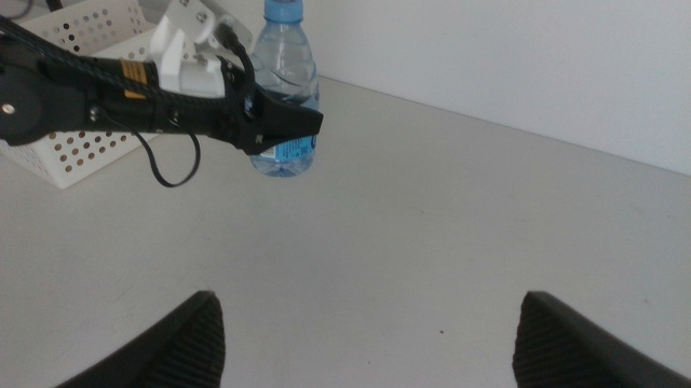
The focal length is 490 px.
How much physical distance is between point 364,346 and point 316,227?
0.512ft

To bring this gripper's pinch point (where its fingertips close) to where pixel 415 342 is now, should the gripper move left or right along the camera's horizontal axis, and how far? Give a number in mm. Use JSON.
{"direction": "right", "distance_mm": 54}

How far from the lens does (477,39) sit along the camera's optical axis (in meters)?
0.621

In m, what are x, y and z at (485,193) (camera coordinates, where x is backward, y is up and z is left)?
(-0.567, 0.000, -0.162)

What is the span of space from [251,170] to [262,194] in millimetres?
52

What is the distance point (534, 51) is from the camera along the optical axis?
58.9 cm

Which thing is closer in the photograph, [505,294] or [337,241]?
[505,294]

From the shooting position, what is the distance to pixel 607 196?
21.67 inches

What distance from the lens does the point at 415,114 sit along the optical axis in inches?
27.92

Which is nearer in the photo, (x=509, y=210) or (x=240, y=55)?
(x=240, y=55)

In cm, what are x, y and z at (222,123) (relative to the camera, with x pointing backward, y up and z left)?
(-39.1, 5.6, 9.8)

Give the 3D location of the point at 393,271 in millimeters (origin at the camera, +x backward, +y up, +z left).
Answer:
(-484, -77, -48)

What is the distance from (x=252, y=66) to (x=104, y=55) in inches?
11.35

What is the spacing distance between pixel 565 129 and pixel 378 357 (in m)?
0.399

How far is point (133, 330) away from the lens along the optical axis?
44.5cm

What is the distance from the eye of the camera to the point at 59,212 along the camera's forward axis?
22.75 inches

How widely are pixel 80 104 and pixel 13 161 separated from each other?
0.420 meters

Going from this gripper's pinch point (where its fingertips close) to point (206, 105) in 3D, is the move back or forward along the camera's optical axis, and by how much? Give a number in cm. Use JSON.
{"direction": "forward", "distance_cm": 26.3}

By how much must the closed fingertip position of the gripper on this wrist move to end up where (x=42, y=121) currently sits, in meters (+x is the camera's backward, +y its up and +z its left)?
(-0.212, 0.080, 0.210)

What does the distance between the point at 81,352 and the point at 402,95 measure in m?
0.533

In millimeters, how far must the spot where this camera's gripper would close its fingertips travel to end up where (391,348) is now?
318

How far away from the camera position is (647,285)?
1.489 feet

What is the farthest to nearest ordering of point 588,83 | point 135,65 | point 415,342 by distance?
1. point 588,83
2. point 415,342
3. point 135,65

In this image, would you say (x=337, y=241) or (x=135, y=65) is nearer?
(x=135, y=65)

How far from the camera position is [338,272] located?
0.486 metres

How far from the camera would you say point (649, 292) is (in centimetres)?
44.7

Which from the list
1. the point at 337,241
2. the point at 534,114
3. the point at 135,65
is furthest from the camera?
the point at 534,114
